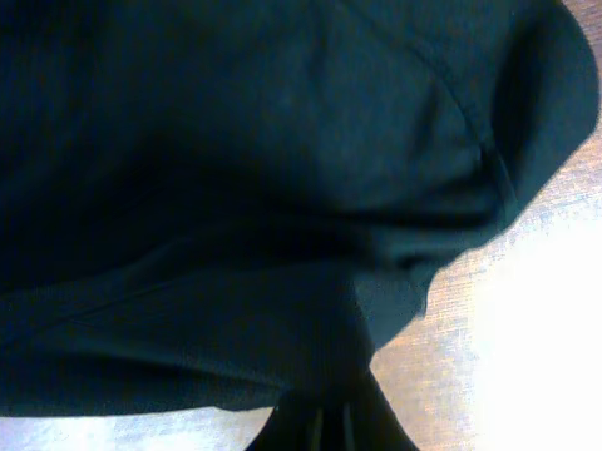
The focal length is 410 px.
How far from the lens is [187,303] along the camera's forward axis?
23.2 centimetres

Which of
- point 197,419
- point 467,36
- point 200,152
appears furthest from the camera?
point 197,419

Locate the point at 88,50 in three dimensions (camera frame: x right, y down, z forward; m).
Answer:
(-0.119, -0.099, 0.237)

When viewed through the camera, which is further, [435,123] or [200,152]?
[200,152]

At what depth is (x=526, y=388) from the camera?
0.736 ft

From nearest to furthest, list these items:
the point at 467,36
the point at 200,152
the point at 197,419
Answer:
the point at 467,36 → the point at 200,152 → the point at 197,419

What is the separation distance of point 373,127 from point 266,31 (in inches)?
2.99

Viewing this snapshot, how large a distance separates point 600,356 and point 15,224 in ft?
1.138

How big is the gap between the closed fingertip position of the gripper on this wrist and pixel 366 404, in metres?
0.029

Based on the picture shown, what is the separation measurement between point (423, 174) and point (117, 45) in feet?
0.605

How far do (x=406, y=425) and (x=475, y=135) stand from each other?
0.573ft

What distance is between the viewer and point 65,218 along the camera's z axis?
0.819 feet

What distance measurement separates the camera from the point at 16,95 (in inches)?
9.70

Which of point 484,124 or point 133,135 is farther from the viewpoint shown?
point 133,135

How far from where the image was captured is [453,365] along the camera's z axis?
0.761 ft

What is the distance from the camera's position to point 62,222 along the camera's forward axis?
25.0 centimetres

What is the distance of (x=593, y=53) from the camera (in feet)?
0.643

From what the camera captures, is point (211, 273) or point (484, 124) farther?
point (211, 273)

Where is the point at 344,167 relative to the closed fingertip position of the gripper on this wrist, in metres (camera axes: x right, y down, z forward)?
(0.017, -0.066, 0.124)

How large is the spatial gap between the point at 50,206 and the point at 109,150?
5.0cm

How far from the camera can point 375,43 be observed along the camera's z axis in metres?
0.208

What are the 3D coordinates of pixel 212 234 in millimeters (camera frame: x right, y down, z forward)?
(-49, 5, 231)

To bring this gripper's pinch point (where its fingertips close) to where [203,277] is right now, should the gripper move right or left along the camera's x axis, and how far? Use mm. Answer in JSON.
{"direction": "left", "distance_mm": 60}

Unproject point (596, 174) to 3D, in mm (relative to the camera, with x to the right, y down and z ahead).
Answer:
(156, -27, 203)

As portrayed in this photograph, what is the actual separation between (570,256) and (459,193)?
0.233 ft

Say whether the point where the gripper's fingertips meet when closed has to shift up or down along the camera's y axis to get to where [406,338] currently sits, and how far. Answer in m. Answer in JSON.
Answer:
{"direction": "down", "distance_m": 0.032}

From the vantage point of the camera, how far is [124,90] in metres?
0.237
